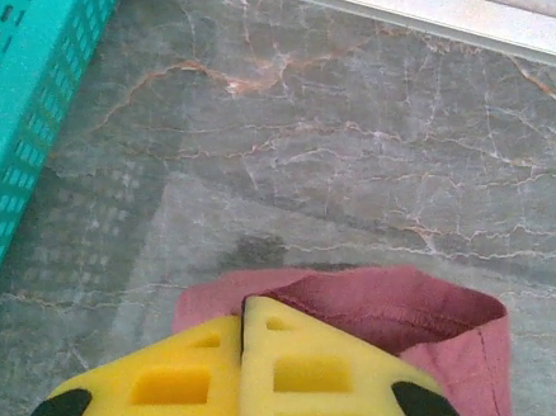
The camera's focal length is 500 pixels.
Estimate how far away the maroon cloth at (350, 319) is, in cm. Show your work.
Actual size ≈ 12.6 cm
Edge pixels: (228, 274), (508, 379)
Apparent size = √((508 − 228)² + (379 − 274)²) = 299 px
Depth = focal length × actual size / apparent size = 500 × 12.6 / 299 = 21.1 cm
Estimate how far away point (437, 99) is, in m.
0.240
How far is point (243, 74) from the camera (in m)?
0.246
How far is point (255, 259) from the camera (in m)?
0.226
